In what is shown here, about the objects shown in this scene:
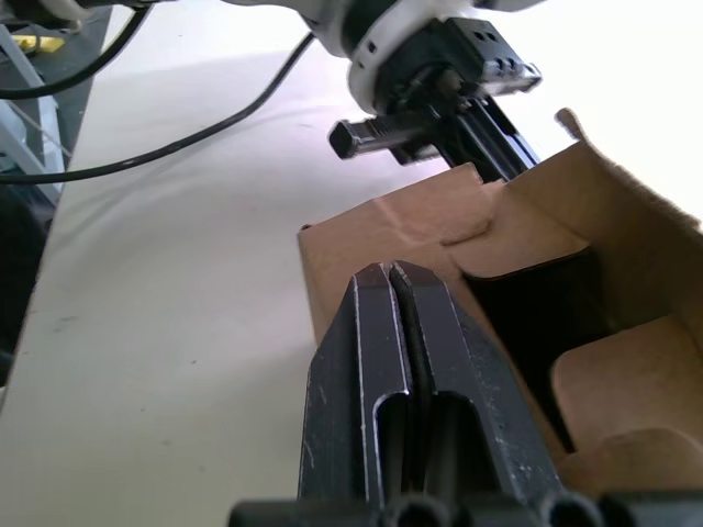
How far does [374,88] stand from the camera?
16.1 cm

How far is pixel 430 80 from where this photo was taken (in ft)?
0.492

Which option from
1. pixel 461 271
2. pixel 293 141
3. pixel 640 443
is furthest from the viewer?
pixel 293 141

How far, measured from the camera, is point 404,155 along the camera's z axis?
0.165 meters

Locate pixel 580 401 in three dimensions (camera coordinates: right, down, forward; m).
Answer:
(0.042, 0.025, 0.078)

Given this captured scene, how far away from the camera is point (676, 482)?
0.064m

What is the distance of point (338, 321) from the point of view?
2.84 inches

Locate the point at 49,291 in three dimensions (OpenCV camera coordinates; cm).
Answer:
(-13.2, 1.2, 18.4)

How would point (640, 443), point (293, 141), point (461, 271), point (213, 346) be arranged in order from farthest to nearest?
point (293, 141), point (213, 346), point (461, 271), point (640, 443)

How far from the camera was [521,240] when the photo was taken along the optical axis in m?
0.105

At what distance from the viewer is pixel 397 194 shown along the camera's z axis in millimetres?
127

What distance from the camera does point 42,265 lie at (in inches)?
7.61

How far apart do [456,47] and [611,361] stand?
0.108 meters

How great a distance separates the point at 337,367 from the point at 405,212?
67 millimetres

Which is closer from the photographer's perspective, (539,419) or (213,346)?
(539,419)

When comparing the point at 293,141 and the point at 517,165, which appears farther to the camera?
the point at 293,141

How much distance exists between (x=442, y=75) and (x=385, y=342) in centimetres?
11.7

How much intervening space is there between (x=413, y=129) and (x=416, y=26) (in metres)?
0.034

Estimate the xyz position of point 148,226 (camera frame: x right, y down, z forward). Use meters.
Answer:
(-0.098, -0.017, 0.203)

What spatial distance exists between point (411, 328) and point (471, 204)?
0.203ft

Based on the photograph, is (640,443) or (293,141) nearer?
(640,443)

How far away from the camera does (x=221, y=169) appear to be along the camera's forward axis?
8.80 inches

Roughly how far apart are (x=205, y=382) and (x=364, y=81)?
0.124 m
